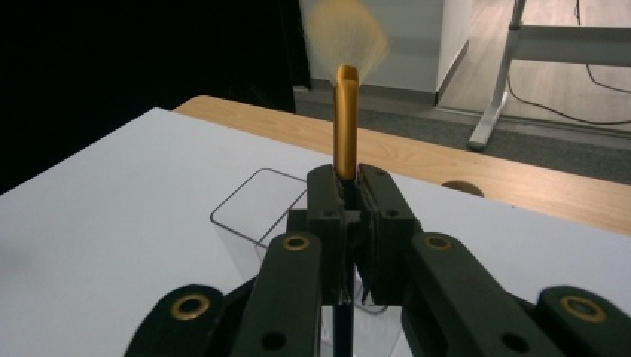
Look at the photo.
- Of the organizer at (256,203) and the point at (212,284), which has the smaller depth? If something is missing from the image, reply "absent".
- the organizer at (256,203)
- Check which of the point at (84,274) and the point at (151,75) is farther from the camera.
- the point at (151,75)
